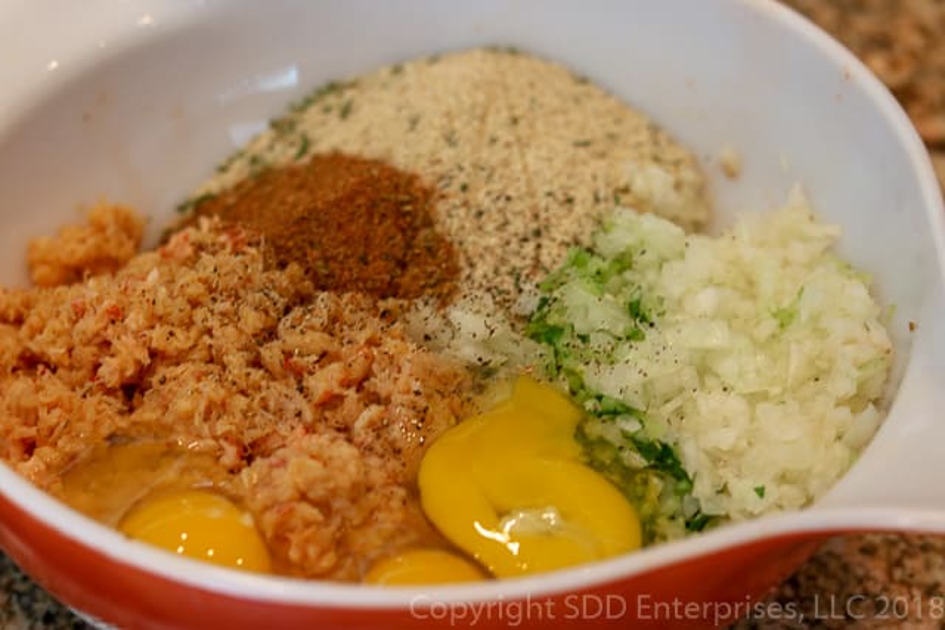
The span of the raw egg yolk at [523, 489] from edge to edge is 0.05 m.
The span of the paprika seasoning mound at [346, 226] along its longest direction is 0.07 m.
